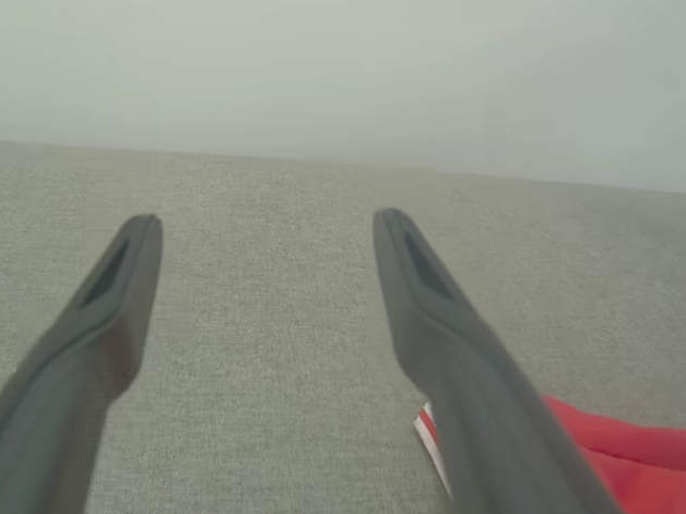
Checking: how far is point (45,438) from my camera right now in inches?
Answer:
2.5 in.
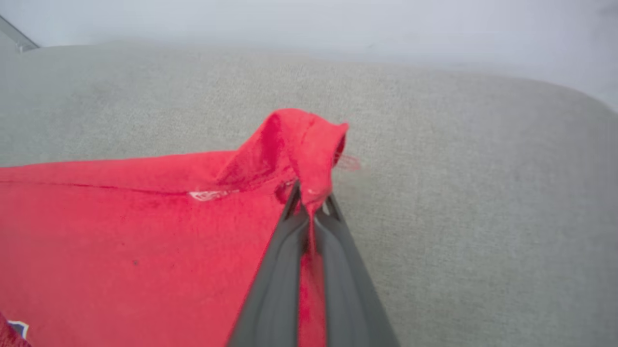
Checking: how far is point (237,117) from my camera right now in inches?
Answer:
11.3 in.
